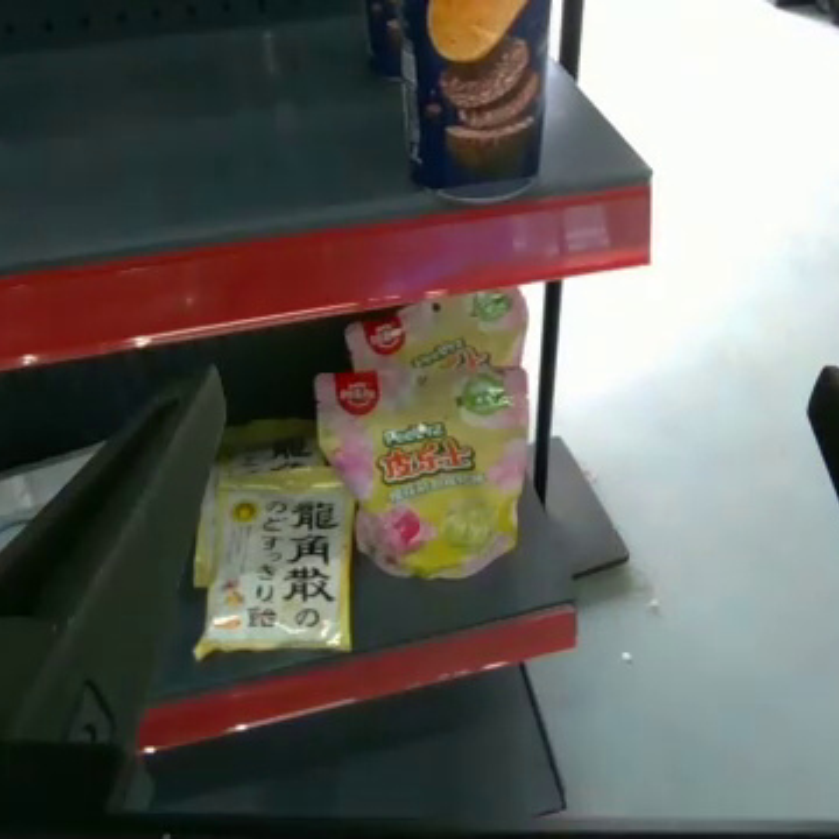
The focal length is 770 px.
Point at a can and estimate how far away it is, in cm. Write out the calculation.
Position in the image: (474, 54)
Opposite edges: (406, 100), (544, 100)
Size in pixels = 544 − 406 = 138 px
Actual size ≈ 6.1 cm
Depth = focal length × actual size / size in pixels = 770 × 6.1 / 138 = 34.0 cm
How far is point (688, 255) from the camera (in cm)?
190.8
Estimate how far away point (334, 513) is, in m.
0.736
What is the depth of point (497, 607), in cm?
69.4
